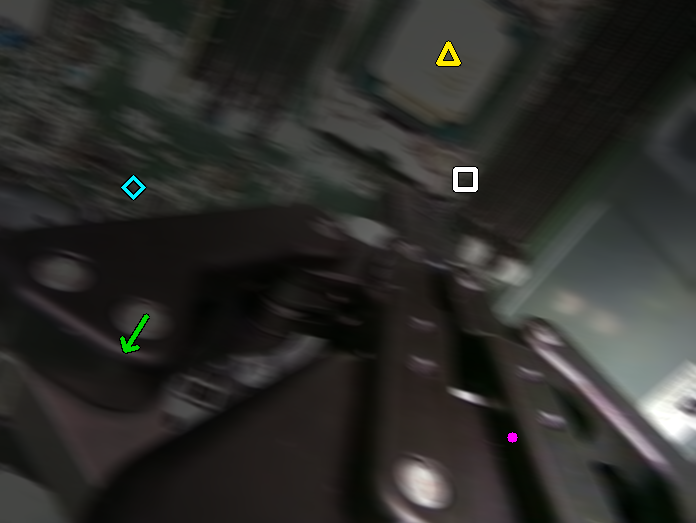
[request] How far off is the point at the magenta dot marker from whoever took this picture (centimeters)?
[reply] 8.3 cm
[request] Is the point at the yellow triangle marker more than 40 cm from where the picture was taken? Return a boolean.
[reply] false
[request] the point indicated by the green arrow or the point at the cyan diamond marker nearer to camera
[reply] the point indicated by the green arrow
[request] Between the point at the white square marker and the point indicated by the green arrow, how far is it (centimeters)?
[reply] 19.5 cm
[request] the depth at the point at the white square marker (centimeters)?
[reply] 23.9 cm
